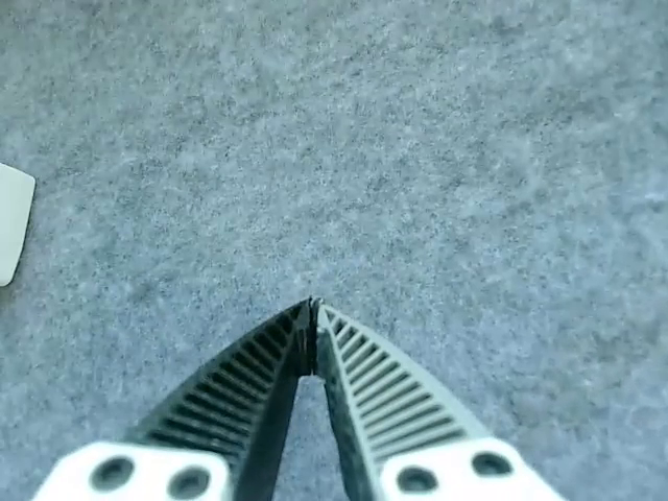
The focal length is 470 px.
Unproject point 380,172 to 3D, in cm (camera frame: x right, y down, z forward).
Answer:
(1.5, -2.7, 15.6)

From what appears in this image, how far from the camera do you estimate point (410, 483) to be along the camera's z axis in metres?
0.073

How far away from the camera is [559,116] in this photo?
146mm

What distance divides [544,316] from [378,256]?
0.166 feet

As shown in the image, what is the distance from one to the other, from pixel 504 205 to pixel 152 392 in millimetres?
128

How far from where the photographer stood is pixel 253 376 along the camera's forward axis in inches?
3.93

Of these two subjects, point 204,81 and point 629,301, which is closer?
point 629,301

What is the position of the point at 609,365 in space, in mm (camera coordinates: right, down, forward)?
(73, 30, 126)

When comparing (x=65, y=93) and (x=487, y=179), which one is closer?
(x=487, y=179)

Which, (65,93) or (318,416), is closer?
(318,416)

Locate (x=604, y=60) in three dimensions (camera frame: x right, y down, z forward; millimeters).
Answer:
(84, -60, 146)

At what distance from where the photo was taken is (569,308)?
0.433 ft

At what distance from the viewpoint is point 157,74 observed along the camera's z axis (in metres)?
0.192

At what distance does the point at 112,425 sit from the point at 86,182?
0.306 ft

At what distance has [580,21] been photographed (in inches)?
5.96

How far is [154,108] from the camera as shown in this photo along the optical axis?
0.615 ft

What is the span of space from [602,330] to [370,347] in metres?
0.069

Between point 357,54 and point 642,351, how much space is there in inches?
5.11

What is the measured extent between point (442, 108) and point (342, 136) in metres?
0.034

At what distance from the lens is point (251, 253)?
6.32 inches

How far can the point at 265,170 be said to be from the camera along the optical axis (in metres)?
0.167
